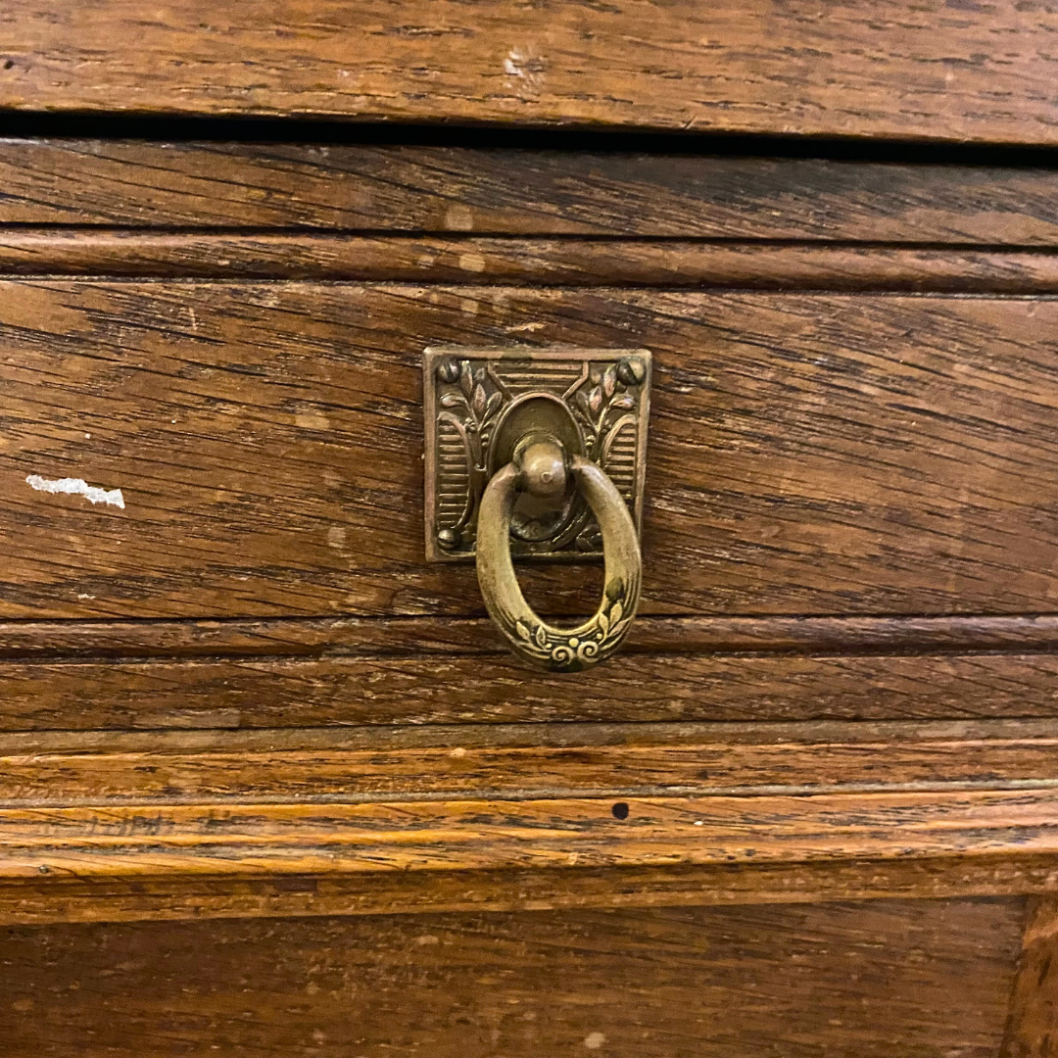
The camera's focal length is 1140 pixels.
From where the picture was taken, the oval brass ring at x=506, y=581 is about 8.1 inches away.
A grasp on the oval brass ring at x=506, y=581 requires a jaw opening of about 1.1 inches.
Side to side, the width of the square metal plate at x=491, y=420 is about 1.7 inches.
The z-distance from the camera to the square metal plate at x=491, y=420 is 8.4 inches.
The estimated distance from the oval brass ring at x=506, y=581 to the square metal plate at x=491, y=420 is 1.2 inches.
